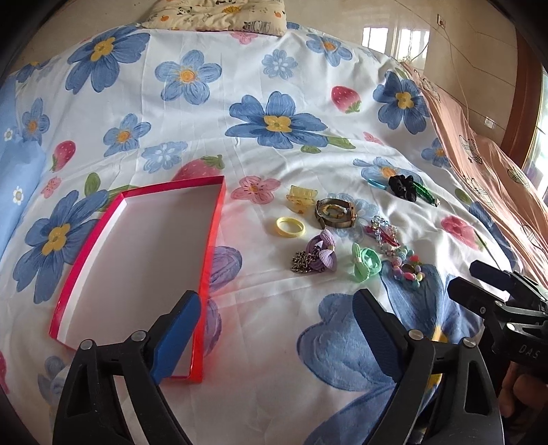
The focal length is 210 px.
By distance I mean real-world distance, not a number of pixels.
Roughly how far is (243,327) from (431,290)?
0.212 metres

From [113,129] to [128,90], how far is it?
0.112m

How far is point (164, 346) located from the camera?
0.216 feet

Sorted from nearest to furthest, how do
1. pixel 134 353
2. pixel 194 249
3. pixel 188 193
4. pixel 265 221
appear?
pixel 134 353 → pixel 194 249 → pixel 265 221 → pixel 188 193

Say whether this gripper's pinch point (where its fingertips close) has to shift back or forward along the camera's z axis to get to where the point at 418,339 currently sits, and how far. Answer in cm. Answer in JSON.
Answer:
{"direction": "back", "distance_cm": 6.8}

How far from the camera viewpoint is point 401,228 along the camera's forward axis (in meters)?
0.293

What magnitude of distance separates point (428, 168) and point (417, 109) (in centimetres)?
25.2

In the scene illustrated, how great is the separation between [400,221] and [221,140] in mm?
424

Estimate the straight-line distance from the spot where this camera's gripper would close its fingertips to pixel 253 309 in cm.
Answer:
7.4

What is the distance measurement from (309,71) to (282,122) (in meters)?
0.218

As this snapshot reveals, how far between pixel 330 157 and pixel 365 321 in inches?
16.11

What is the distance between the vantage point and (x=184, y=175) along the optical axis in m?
0.378

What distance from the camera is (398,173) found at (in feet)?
1.399

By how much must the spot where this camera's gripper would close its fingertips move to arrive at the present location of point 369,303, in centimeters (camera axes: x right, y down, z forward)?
(4.5, -0.1, -3.8)

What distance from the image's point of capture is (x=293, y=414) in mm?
115

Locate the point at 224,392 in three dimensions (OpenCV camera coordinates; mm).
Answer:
(-41, 122, 127)

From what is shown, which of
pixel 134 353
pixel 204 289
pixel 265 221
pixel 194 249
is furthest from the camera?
pixel 265 221

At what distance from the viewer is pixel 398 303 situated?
190 mm

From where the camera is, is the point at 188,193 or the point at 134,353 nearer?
the point at 134,353

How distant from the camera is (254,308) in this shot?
0.191m

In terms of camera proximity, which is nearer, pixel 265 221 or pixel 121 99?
pixel 265 221

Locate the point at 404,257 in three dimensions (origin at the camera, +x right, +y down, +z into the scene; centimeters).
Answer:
(16.6, 3.0, 24.0)

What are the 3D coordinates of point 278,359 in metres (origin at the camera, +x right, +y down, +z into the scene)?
(0.001, 0.101, 0.151)

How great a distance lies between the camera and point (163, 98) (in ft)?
1.353

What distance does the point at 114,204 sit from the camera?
0.294 meters

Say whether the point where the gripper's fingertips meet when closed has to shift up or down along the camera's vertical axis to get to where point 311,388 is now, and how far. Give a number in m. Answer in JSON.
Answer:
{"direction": "down", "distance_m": 0.083}

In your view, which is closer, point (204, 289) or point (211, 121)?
point (204, 289)
